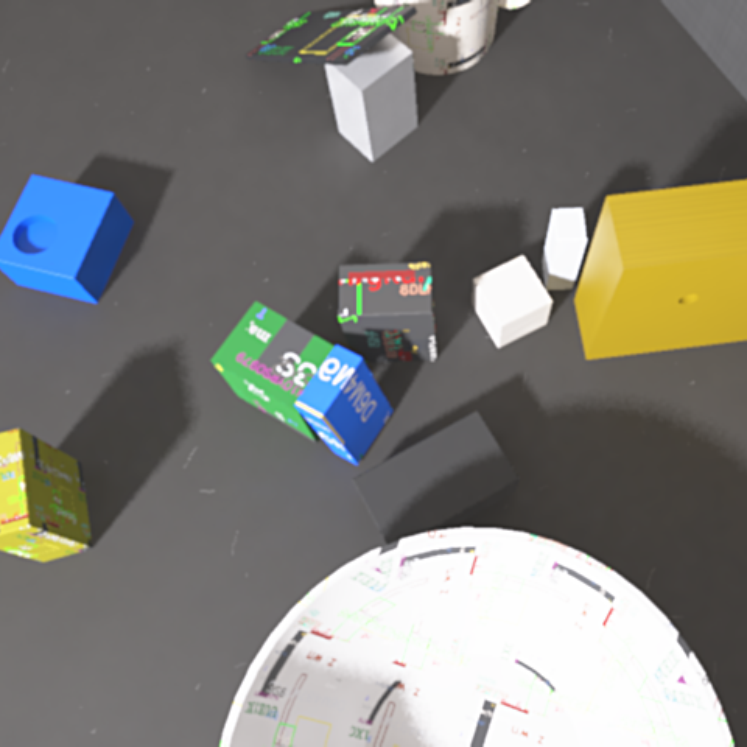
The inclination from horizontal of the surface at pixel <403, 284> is 0 deg.
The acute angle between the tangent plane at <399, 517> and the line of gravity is 90 deg.
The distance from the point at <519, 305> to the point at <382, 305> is 98 mm.
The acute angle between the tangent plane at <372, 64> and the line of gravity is 90 deg.
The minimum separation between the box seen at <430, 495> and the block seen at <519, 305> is 60 mm.
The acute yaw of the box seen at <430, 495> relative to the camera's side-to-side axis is 28 deg.
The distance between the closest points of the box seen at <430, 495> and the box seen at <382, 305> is 55 mm.
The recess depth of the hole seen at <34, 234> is 8 mm.
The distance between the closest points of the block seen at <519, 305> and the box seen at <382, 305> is 28 mm.
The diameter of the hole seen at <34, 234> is 31 mm.
